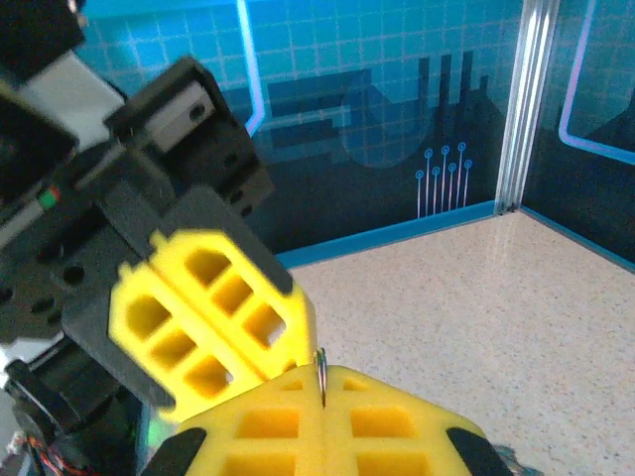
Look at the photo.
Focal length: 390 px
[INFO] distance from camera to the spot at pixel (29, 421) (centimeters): 32.6
